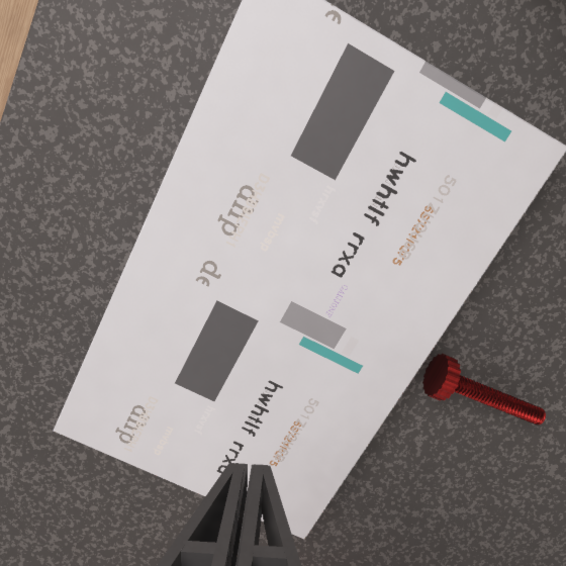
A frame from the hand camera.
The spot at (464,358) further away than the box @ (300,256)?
Yep
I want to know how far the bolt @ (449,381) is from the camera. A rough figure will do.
~9 inches
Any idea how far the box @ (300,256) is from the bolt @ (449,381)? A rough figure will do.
~4 inches
